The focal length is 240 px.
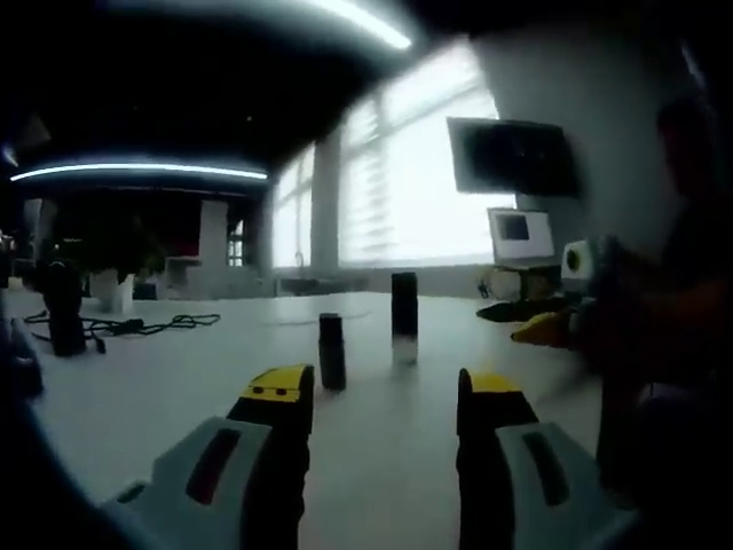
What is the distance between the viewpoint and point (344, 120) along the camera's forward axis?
2294mm

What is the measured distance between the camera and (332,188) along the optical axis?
244.0 centimetres

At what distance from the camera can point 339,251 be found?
2.355m

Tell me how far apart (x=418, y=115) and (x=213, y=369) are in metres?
1.921

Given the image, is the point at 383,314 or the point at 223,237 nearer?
the point at 383,314

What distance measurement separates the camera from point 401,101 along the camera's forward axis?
1.676m

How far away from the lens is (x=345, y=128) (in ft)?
7.463

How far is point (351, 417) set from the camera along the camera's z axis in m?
0.194

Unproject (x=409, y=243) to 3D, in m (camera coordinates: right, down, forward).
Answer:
(0.238, -0.183, 1.697)

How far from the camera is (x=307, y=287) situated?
2562 millimetres

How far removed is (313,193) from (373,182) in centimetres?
110.7

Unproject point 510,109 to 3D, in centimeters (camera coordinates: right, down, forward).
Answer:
(78.6, -93.4, 103.1)

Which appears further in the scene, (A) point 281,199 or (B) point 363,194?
(A) point 281,199

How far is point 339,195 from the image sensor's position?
2346 mm

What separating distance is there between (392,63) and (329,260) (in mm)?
2142

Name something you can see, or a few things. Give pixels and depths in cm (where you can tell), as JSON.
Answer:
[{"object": "taller cosmetic bottle", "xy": [404, 317], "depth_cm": 33.7}, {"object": "white table", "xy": [138, 378]}, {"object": "small dark cap", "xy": [332, 351], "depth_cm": 23.4}]

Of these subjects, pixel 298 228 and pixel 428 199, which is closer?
pixel 428 199

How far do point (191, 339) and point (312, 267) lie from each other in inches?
95.29
